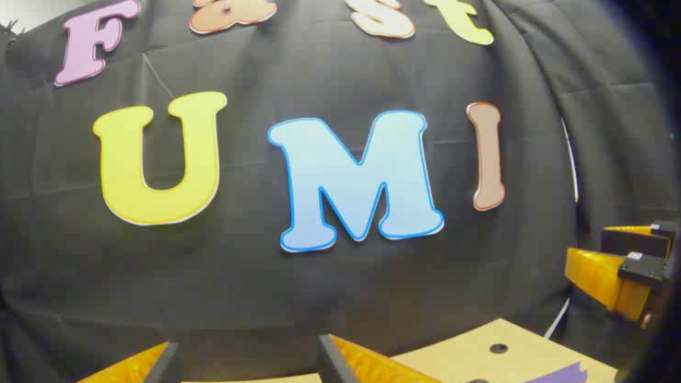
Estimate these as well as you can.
Q: How far back from the lens is pixel x=125, y=209 in meters?
A: 0.57 metres.
Q: How much is the distance from pixel x=87, y=144 to pixel x=349, y=66 in meters?
A: 0.77 metres.
Q: What's the as-the-crow-flies distance from pixel x=84, y=273 to pixel x=125, y=209 in meters?
A: 0.24 metres.
Q: So how far away from us is pixel x=87, y=144 in this picture in meters?
A: 0.57 metres.
Q: distance camera pixel x=349, y=66
[meters]
A: 0.76 metres.
Q: Find the real distance, not the image one, between pixel x=324, y=273 and pixel x=19, y=144. [meters]
A: 1.03 metres.
Q: What's the distance to pixel x=264, y=145 from the camera position in meters?
A: 0.67 metres.
Q: what is distance of pixel x=324, y=273 to the camera
[meters]
A: 0.65 metres.
